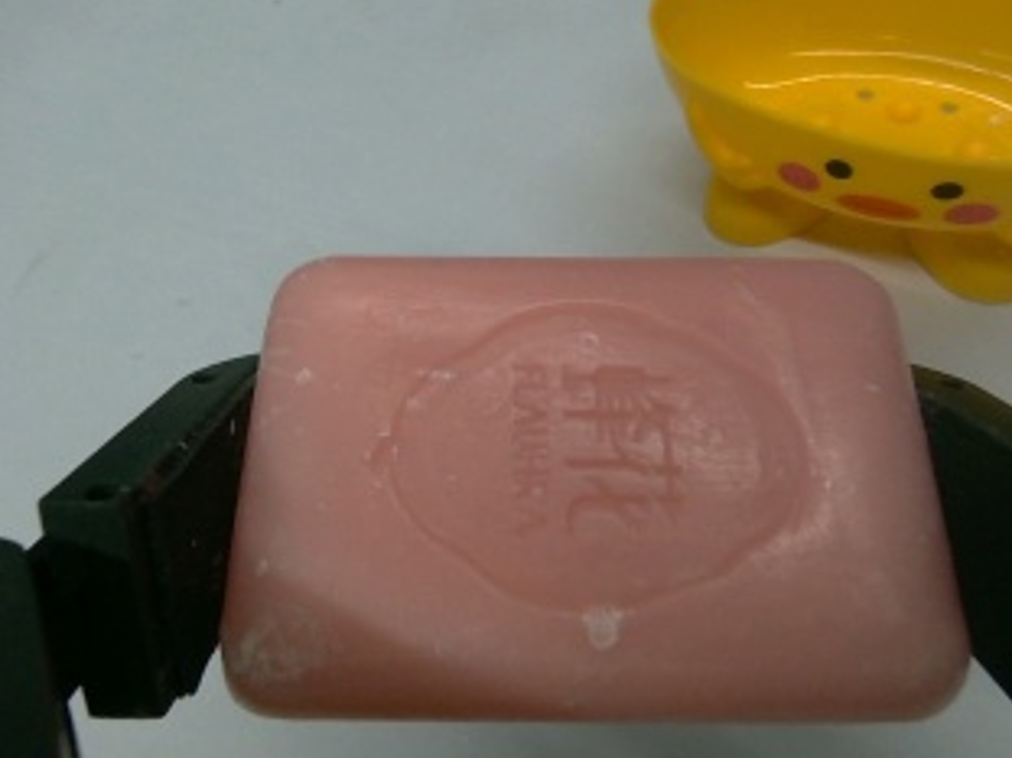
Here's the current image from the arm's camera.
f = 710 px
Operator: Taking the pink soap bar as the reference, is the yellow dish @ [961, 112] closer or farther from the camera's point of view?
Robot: farther
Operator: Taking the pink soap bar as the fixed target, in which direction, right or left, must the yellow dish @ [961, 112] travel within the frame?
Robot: left
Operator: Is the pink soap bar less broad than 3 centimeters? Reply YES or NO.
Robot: NO
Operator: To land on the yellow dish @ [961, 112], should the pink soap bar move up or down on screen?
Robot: up
